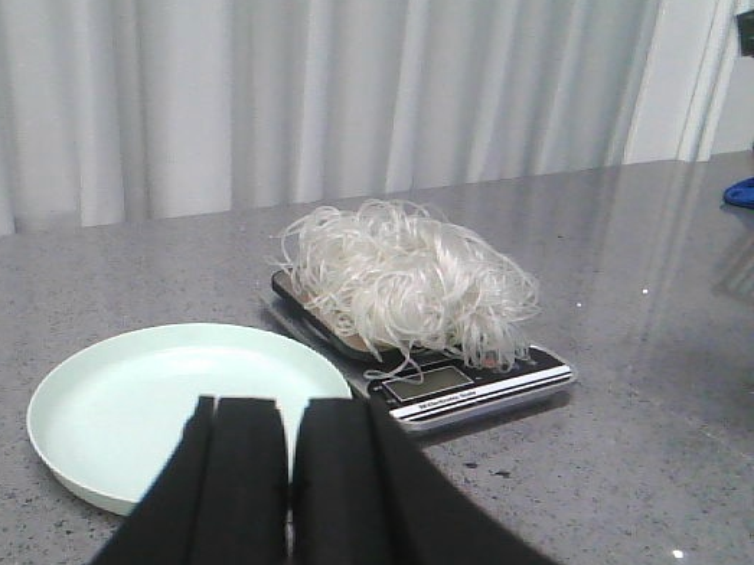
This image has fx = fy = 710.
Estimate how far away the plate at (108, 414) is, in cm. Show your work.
Physical size ≈ 18.2 cm
Edge pixels: (35, 449), (331, 364)
Size in the image = √((331 − 35)² + (449 − 364)²) = 308 px
Distance = focal length × physical size ÷ size in the image = 710 × 18.2 ÷ 308 = 42.0 cm
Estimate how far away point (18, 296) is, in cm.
58.7
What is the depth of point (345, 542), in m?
0.083
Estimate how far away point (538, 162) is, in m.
1.038
